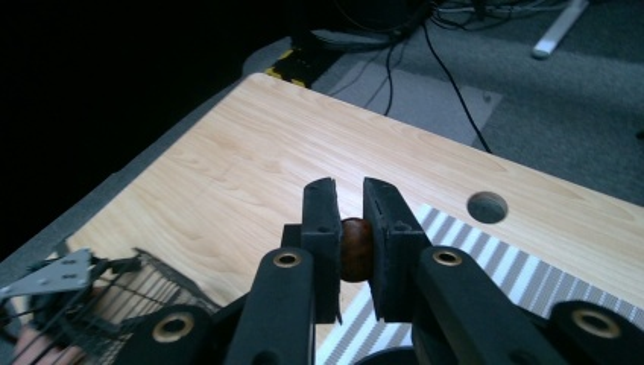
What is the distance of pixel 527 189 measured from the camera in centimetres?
43.4

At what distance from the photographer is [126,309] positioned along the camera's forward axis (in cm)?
45.1

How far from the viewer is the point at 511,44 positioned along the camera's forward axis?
5.052 feet

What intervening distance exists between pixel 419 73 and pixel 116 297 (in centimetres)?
149.8

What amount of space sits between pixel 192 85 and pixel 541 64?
5.093 ft

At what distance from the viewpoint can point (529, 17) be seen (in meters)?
1.62

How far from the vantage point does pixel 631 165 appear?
1090 millimetres

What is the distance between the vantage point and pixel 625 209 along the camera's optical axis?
392 millimetres

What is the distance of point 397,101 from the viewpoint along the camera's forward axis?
1492mm

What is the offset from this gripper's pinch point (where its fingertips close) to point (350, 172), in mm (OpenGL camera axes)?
(36, 22, -404)

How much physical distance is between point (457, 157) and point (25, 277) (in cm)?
55.4

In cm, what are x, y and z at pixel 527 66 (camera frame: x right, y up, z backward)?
(90.8, 51.0, -144.2)

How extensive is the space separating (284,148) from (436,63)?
50.44 inches

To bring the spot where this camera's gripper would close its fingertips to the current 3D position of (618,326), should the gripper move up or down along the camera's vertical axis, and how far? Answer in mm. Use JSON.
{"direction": "down", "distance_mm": 17}

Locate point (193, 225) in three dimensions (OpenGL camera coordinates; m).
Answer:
(-0.204, -0.070, -0.527)

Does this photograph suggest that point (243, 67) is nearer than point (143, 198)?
No

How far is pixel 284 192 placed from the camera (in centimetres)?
52.4

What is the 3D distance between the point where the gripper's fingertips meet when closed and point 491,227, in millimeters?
370

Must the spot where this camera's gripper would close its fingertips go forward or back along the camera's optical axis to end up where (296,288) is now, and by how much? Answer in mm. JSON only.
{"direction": "back", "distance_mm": 51}

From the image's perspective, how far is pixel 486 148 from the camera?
49.08 inches

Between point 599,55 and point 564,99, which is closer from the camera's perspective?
point 564,99

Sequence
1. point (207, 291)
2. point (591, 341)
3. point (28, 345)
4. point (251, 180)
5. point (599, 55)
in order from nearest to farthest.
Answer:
point (591, 341) < point (28, 345) < point (207, 291) < point (251, 180) < point (599, 55)

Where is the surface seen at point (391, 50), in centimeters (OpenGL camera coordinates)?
(36.1, 67.9, -170.6)

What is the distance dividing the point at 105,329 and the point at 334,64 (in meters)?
1.61

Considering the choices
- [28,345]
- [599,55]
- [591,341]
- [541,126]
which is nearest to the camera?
[591,341]

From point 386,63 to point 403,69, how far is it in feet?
0.33
